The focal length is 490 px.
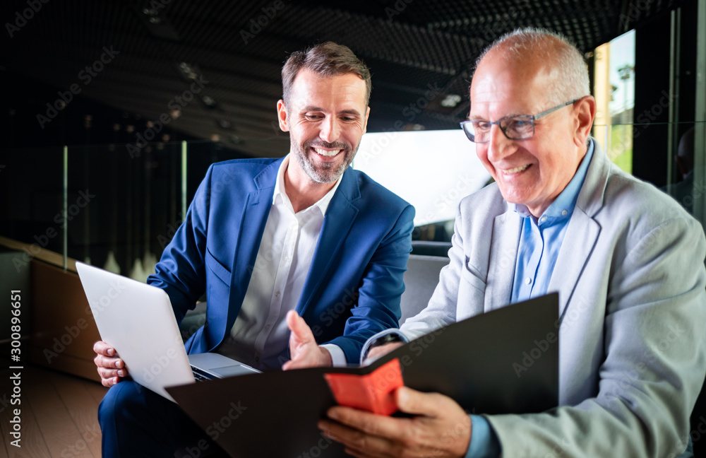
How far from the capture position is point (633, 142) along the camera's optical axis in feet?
7.77

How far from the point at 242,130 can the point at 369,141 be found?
6655 mm

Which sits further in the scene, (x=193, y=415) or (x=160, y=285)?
(x=160, y=285)

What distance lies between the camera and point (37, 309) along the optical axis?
3936 mm

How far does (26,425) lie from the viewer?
9.41ft

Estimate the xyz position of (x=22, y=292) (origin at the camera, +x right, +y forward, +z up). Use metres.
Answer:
(-2.70, 3.99, -0.52)

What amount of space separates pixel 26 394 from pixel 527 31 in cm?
376

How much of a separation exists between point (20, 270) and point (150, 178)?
1.28 m

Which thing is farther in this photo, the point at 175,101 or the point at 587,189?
the point at 175,101

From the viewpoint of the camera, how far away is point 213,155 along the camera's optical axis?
3.67 meters

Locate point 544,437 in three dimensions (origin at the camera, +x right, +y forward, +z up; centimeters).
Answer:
(36, 90, -39)

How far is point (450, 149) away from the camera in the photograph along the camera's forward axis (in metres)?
2.52

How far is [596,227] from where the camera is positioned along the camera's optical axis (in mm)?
1123

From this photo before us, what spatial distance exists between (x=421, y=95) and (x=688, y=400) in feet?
18.1

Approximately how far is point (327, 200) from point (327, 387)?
118 cm

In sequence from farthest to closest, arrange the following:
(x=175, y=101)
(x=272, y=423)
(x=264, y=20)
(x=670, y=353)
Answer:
(x=175, y=101), (x=264, y=20), (x=670, y=353), (x=272, y=423)

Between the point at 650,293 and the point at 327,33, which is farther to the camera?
the point at 327,33

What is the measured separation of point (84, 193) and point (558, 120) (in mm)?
4205

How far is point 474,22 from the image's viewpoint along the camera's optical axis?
4867 mm

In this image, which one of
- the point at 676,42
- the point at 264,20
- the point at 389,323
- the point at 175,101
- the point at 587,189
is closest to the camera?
the point at 587,189

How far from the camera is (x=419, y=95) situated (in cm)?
610

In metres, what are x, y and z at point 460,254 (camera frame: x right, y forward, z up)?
(0.33, 1.48, -0.08)

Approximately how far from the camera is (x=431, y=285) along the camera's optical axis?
2.28 meters
